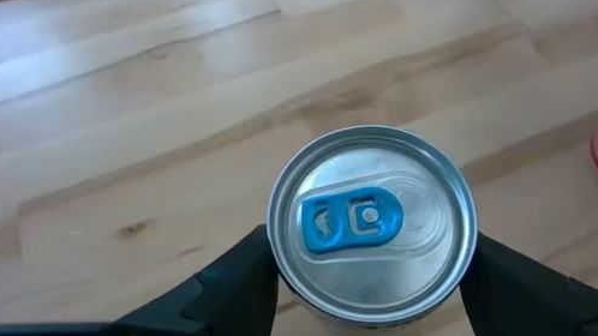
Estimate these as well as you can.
Looking at the canned beverage @ x=372, y=227 and point x=120, y=139, the one further back is point x=120, y=139.
Comparing point x=270, y=251 with point x=13, y=22, the nearer to the camera is point x=270, y=251.
Point x=67, y=238 appears at a camera distance of twenty-six centimetres.
A straight line from point x=120, y=139 to the canned beverage @ x=372, y=227 would be twenty-five centimetres long.
The depth at point x=48, y=106 is thirty-one centimetres.
The camera sees point x=256, y=165 at a depth of twenty-seven centimetres.
Point x=353, y=58 has a depth from the camera of thirty-one centimetres.
